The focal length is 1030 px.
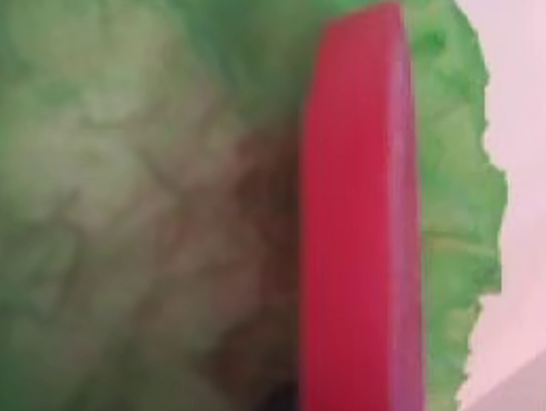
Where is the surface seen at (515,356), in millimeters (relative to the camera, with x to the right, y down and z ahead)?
(52, 33, 218)

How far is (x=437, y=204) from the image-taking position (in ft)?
0.54

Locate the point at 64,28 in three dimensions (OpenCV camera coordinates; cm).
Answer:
(-2.5, -2.1, 13.0)

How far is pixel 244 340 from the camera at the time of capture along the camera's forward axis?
5.89 inches

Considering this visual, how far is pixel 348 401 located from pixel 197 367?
6.1 centimetres

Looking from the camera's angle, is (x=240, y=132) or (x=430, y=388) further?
(x=430, y=388)

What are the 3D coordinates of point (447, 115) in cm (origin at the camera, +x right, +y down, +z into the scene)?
(2.8, -1.4, 16.3)

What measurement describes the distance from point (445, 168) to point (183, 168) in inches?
1.81

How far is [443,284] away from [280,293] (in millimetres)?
33

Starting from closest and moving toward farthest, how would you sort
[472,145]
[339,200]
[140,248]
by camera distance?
[339,200] → [140,248] → [472,145]

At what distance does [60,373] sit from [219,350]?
0.87 inches

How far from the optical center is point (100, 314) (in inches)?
5.42

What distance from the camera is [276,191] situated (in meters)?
0.15

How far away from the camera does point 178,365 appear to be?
145 mm

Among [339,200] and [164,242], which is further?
[164,242]

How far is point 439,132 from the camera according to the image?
16.3 cm

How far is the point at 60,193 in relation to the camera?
0.435 feet

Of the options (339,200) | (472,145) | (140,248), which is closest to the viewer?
(339,200)

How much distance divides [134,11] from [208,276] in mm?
37

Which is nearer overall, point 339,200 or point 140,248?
point 339,200

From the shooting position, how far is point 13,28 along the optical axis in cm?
12.7

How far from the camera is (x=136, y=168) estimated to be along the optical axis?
0.450ft
